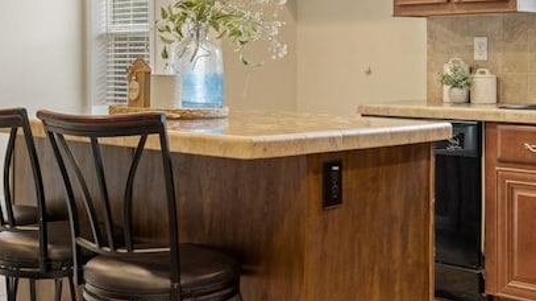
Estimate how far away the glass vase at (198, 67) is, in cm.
277.3
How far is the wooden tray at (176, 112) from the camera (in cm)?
268.4
